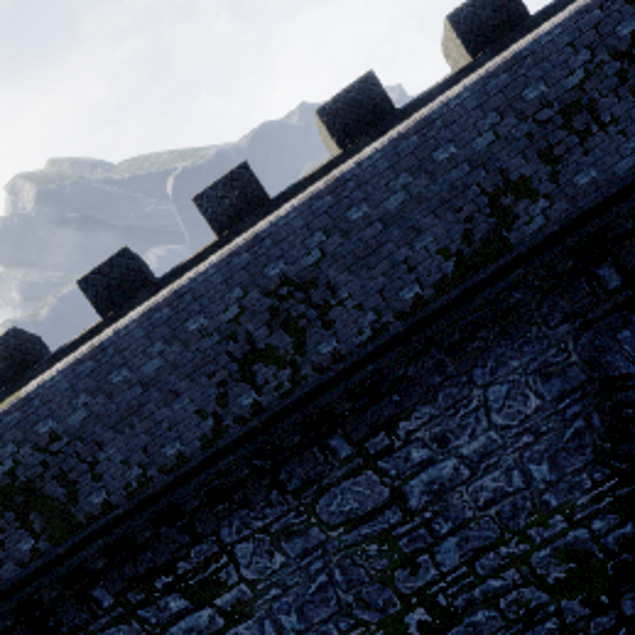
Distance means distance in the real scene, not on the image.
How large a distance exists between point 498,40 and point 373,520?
31.6 ft

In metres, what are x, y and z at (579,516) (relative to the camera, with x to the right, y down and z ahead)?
(4.29, 3.44, 14.21)

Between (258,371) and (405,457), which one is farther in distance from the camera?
(405,457)

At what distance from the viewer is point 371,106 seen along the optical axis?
647 inches

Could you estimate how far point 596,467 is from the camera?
14114mm

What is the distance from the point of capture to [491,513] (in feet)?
45.9

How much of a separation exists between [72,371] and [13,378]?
15.9ft

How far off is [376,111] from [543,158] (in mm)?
4696

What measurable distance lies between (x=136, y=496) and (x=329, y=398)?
11.7 feet

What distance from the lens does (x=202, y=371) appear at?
40.7 ft

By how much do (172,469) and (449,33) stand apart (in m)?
10.2

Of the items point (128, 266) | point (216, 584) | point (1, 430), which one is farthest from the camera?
point (128, 266)

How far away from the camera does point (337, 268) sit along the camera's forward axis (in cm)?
1247

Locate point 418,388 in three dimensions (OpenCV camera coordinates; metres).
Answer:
(1.54, 1.23, 13.47)

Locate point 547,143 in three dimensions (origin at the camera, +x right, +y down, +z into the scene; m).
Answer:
(3.24, -2.50, 12.66)

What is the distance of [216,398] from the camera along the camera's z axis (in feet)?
41.0

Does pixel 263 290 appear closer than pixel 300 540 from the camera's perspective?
Yes

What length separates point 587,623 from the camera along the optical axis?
1455cm

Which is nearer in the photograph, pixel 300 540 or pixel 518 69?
pixel 518 69

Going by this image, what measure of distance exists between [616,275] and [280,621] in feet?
26.3

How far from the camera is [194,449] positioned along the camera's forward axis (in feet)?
41.2

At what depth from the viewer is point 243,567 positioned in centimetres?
1352

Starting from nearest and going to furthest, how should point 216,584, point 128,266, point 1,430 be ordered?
point 1,430
point 216,584
point 128,266
